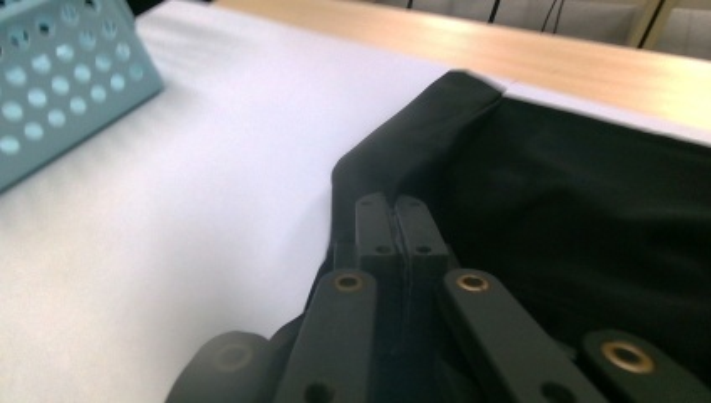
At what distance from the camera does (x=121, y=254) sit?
18.7 centimetres

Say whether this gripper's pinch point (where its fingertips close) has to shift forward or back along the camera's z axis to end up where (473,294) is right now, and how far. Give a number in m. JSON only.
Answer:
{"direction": "back", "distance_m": 0.046}

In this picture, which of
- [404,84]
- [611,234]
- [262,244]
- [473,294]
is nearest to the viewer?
[473,294]

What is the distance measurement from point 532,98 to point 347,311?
0.204 meters

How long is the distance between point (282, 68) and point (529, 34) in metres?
0.203

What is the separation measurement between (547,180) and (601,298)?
2.59 inches

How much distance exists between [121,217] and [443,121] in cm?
18.9

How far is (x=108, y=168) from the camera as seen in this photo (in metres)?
0.234

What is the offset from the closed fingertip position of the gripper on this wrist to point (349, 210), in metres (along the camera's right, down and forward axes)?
(-0.011, -0.002, 0.065)

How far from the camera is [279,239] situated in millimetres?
178

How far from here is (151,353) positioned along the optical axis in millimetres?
151

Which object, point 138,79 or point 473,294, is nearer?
point 473,294

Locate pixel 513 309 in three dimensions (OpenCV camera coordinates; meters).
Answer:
(0.027, 0.019, 0.062)

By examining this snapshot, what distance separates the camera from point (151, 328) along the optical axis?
158mm

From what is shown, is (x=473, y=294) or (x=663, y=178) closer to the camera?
(x=473, y=294)

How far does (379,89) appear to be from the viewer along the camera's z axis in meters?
0.243

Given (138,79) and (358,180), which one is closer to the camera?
(358,180)

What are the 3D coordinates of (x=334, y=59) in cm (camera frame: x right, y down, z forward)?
(-1.5, -10.7, 27.5)

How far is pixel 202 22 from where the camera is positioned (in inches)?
14.04

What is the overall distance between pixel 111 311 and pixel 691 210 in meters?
0.254

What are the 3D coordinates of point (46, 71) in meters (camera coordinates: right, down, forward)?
(-0.190, -0.080, 0.223)

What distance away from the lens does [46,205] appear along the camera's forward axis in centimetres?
22.1

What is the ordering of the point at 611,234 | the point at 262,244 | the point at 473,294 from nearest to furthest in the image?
1. the point at 473,294
2. the point at 611,234
3. the point at 262,244

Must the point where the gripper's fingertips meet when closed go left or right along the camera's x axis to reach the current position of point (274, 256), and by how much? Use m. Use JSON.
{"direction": "left", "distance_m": 0.047}

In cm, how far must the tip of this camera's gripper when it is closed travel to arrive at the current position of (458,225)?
7.1

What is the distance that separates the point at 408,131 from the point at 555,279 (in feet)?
0.342

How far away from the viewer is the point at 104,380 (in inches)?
5.77
